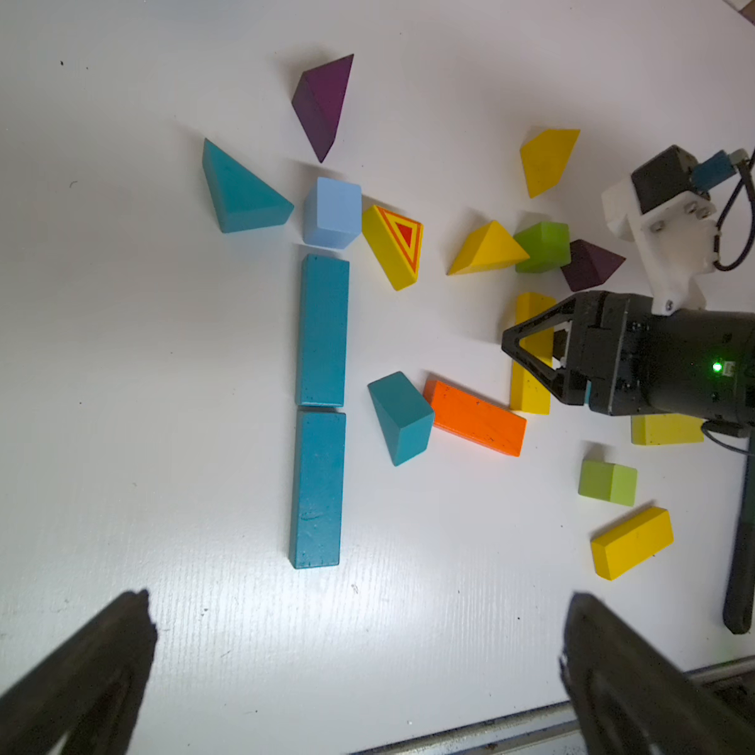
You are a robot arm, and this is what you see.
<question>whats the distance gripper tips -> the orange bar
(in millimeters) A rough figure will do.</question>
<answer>Approximately 230 mm</answer>
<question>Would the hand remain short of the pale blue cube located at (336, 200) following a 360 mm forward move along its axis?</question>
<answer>No</answer>
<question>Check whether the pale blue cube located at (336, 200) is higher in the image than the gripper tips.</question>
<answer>Yes</answer>
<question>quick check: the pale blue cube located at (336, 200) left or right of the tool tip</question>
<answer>Left</answer>
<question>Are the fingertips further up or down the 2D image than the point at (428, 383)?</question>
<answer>Down</answer>
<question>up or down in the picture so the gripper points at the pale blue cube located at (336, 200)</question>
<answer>Up</answer>
